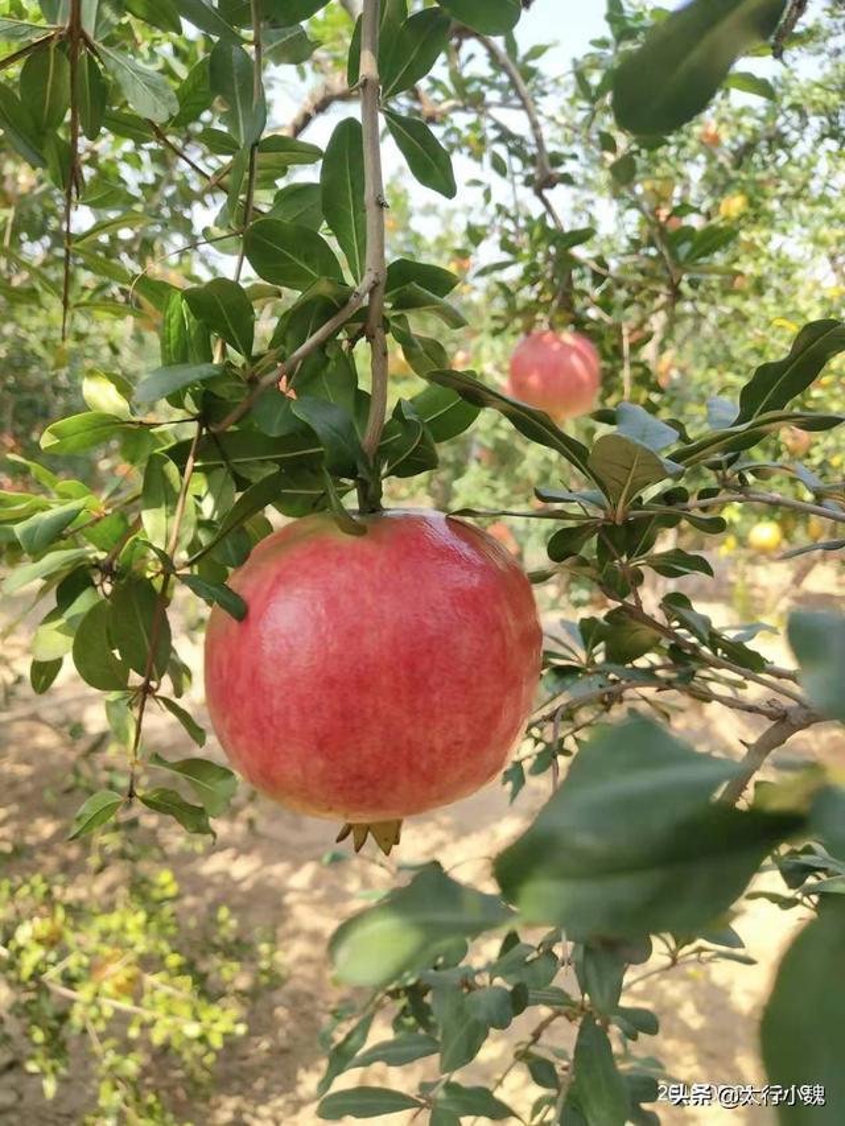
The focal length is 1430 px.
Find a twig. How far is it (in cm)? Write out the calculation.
Location: (161, 611)
Edges: (127, 796), (201, 421)
Apparent size = sqrt((201 - 127)^2 + (796 - 421)^2) = 382 px
Physical size: about 12.1 cm
Depth = focal length * physical size / apparent size = 1430 * 12.1 / 382 = 45.3 cm
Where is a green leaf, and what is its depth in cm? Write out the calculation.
Location: (638, 840)
Edges: (498, 879), (802, 819)
Apparent size = sqrt((802 - 498)^2 + (879 - 819)^2) = 310 px
Physical size: about 5.2 cm
Depth = focal length * physical size / apparent size = 1430 * 5.2 / 310 = 24.0 cm
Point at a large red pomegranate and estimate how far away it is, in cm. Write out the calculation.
Location: (372, 664)
Edges: (214, 728), (534, 603)
Apparent size = sqrt((534 - 214)^2 + (728 - 603)^2) = 344 px
Physical size: about 10.0 cm
Depth = focal length * physical size / apparent size = 1430 * 10.0 / 344 = 41.6 cm
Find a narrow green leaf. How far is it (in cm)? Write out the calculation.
Location: (412, 927)
Edges: (333, 961), (493, 895)
Apparent size = sqrt((493 - 333)^2 + (961 - 895)^2) = 173 px
Physical size: about 3.1 cm
Depth = focal length * physical size / apparent size = 1430 * 3.1 / 173 = 25.6 cm
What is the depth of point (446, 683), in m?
0.414
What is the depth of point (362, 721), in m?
0.408
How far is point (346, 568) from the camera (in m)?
0.416
